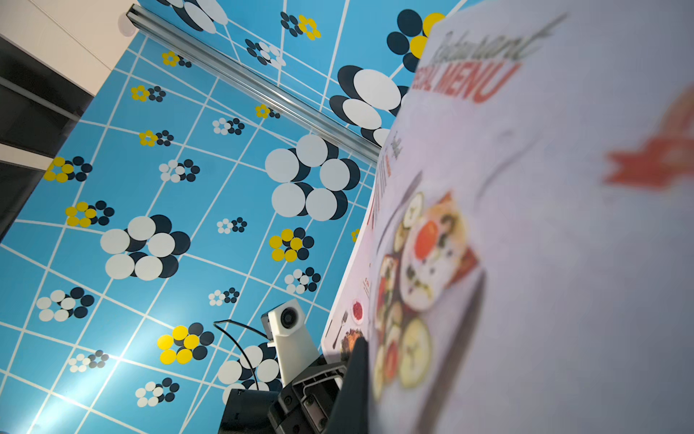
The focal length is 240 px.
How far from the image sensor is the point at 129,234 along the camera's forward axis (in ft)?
1.612

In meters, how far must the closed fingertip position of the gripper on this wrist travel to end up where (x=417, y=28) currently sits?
0.333

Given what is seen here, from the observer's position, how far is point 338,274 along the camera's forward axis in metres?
0.609

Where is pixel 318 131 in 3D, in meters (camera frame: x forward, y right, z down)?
(0.592, -0.101, -0.184)

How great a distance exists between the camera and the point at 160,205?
508 mm

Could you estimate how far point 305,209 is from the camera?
0.590m

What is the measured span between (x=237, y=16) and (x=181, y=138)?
0.870ft

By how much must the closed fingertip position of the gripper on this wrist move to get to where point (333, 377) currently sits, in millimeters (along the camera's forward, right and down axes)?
(130, -26, 92)

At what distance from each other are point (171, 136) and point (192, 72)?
5.61 inches

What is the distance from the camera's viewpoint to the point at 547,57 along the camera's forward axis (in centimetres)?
5.3

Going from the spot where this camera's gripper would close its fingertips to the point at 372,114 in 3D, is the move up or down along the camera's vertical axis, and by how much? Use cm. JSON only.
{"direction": "up", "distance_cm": 23.5}

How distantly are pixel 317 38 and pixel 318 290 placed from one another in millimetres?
485

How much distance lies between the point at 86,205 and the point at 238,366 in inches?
16.95

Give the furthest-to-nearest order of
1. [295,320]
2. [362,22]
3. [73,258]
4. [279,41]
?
[73,258]
[279,41]
[362,22]
[295,320]

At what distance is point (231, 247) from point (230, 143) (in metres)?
0.219

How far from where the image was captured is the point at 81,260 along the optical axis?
46.9cm

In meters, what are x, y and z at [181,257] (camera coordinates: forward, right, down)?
(0.515, -0.383, 0.089)

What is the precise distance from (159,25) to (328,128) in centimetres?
39.7

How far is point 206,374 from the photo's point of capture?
0.521 metres

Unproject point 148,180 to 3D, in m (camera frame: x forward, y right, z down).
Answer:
(0.503, -0.444, -0.063)

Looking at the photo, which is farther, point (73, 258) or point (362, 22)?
point (73, 258)

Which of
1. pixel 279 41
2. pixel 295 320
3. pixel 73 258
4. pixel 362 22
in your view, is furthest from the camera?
pixel 73 258

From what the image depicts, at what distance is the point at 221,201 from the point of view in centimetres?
53.9

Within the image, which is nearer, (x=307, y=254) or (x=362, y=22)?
(x=362, y=22)

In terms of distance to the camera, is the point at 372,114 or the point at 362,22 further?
the point at 372,114

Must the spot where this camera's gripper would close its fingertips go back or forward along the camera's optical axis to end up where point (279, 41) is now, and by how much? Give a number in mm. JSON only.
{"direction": "forward", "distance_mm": 324}

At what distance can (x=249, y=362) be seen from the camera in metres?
0.512
